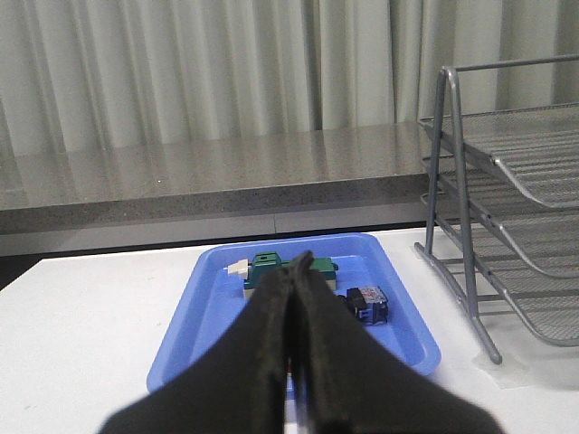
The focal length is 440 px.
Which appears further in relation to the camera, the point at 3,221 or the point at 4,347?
the point at 3,221

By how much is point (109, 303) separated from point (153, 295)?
56mm

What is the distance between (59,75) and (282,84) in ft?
2.018

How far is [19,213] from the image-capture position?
2.479ft

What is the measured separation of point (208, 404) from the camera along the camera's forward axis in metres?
0.064

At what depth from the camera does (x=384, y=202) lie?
0.746 m

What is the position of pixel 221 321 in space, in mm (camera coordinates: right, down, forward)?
(-81, 147, 525)

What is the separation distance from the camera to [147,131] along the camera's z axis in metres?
1.321

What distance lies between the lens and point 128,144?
4.288 feet

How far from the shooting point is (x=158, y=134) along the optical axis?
130.4 centimetres

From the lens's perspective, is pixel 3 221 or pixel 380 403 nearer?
pixel 380 403

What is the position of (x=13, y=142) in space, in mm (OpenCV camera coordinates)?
(-787, -155, 1271)

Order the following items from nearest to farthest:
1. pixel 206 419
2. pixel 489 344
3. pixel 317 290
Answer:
pixel 206 419 → pixel 317 290 → pixel 489 344

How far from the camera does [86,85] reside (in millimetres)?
1277

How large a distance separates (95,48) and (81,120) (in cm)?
20.9

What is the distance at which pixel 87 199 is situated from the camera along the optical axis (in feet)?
2.524

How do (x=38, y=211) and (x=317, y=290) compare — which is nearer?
(x=317, y=290)

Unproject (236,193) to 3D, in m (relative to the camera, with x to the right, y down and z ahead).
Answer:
(-0.090, -0.005, 0.742)

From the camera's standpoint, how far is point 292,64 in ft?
4.046

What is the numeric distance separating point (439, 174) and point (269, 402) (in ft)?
1.738

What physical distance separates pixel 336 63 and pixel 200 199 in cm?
68.0

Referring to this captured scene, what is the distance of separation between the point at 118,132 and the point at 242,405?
1.335 m

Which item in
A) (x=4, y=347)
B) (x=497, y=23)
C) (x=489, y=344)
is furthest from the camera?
(x=497, y=23)
